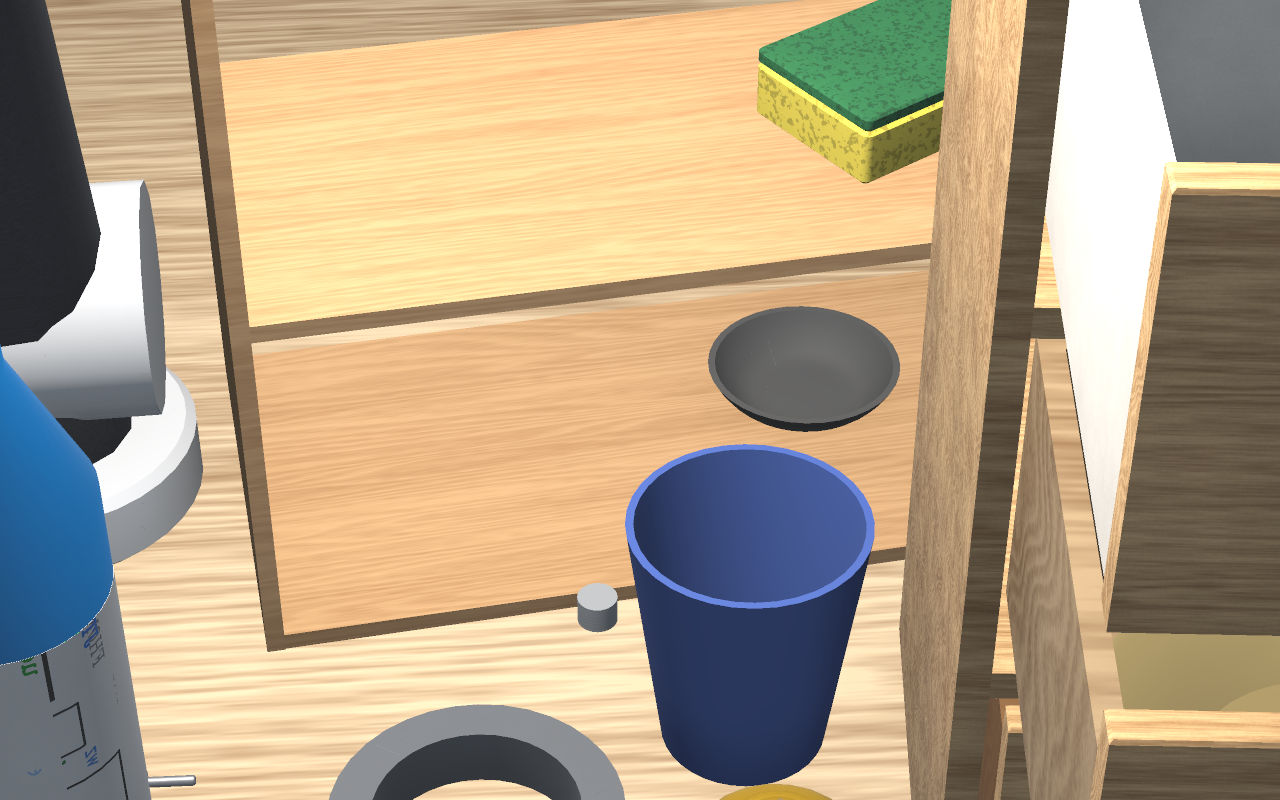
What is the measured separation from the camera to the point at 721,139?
1051 mm

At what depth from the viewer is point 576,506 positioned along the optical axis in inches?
43.68

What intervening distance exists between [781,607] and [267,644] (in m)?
0.23

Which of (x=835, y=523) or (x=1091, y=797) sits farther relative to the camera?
(x=835, y=523)

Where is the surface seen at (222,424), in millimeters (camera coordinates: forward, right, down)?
(1164, -183, 11)

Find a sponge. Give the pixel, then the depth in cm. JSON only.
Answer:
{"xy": [862, 85], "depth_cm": 102.5}

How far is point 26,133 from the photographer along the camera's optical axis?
92.3 centimetres

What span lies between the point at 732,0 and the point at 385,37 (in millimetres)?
191

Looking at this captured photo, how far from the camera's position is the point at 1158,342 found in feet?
1.90

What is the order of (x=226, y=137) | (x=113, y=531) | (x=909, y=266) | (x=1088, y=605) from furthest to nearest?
(x=909, y=266)
(x=113, y=531)
(x=226, y=137)
(x=1088, y=605)

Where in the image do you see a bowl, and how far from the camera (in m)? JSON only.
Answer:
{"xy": [803, 367], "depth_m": 1.177}

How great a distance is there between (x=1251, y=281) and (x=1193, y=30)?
191 mm

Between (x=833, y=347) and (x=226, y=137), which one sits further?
(x=833, y=347)

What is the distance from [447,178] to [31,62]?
0.609ft

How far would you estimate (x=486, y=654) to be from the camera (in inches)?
41.35

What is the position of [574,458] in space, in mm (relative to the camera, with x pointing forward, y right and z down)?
(1134, -28, 25)

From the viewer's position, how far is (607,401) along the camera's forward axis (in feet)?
3.82

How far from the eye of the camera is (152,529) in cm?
109.2

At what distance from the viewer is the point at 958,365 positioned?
0.84 m
